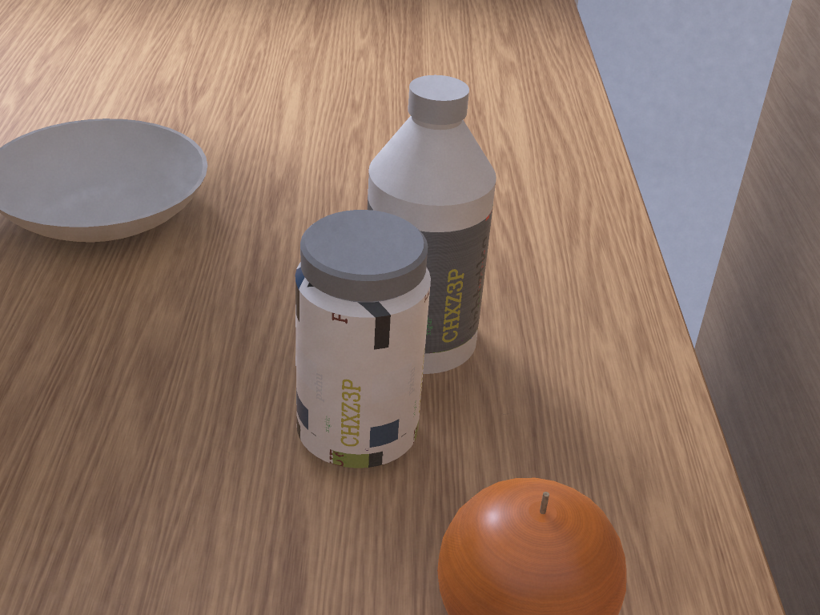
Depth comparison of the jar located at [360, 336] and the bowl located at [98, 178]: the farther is the bowl.
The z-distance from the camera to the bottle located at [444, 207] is 20.6 in.
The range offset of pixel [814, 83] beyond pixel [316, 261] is 23.4 in.
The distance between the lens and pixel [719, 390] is 51.1 in.
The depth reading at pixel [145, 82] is 34.3 in.
